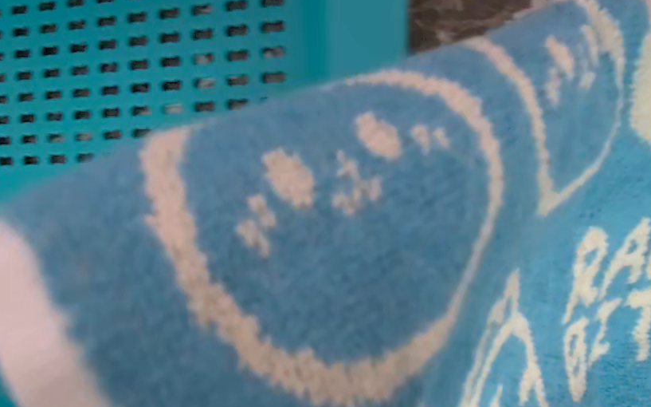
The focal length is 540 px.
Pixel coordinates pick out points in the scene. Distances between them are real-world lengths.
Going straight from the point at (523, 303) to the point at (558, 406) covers 38 mm.
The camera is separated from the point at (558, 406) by 176 mm.
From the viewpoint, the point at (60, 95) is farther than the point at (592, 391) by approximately 64 mm.
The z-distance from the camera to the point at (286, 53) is 224 mm.
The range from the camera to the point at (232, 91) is 228 mm.
